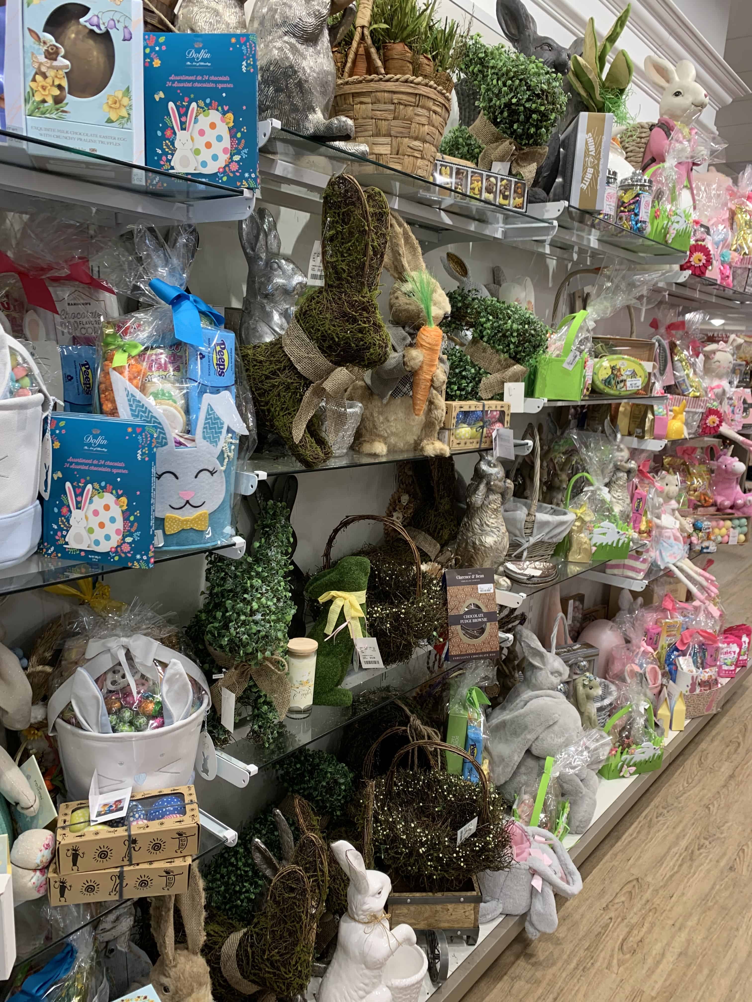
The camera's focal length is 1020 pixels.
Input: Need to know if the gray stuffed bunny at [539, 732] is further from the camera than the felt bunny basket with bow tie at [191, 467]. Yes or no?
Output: Yes.
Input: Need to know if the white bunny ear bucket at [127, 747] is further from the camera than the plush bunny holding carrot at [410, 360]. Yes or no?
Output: No.
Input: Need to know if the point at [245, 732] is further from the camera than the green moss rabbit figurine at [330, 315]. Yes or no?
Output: Yes.
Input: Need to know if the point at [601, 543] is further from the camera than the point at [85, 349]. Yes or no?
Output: Yes.
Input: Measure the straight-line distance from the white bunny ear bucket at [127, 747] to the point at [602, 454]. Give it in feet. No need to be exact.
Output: 5
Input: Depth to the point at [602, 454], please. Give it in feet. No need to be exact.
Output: 8
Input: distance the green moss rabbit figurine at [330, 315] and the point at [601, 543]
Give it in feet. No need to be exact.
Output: 4
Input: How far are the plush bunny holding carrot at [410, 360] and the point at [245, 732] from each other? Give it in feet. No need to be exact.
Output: 2
